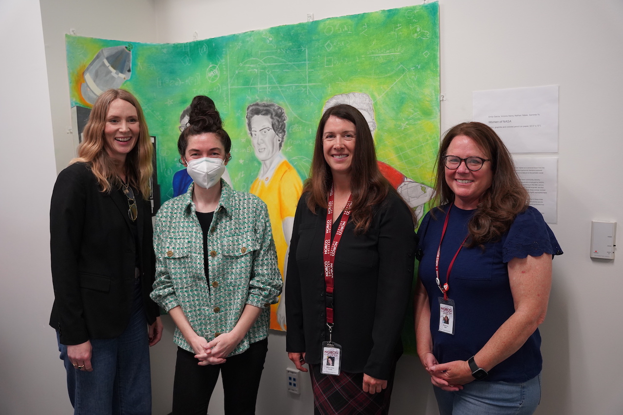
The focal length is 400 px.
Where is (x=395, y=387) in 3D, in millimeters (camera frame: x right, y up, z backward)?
(460, -981, -2174)

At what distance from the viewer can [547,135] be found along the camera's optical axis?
5.85ft

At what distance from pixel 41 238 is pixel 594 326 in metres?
2.97

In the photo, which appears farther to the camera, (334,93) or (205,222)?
(334,93)

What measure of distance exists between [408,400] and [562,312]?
2.94 ft

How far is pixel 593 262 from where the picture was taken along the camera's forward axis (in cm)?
177

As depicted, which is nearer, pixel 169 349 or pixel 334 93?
pixel 334 93

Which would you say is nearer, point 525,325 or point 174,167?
point 525,325

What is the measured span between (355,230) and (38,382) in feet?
7.88

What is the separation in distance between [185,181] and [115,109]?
0.85m

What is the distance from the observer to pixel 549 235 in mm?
1521

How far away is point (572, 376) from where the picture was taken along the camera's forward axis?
183 centimetres

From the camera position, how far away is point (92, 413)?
180 cm

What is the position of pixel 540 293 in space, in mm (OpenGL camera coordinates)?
(798, -299, -1387)

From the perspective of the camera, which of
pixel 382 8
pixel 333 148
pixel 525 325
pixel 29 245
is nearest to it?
pixel 525 325

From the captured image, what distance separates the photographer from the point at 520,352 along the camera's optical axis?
4.82 feet

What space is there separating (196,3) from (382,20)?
4.16ft

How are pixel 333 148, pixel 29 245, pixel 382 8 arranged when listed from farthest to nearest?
1. pixel 29 245
2. pixel 382 8
3. pixel 333 148

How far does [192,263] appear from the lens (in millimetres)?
1740

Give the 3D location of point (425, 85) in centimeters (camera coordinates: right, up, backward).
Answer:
(56, 60, -195)

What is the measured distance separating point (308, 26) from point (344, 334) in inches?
63.8

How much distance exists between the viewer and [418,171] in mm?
2012

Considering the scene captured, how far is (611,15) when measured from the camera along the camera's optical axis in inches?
65.1
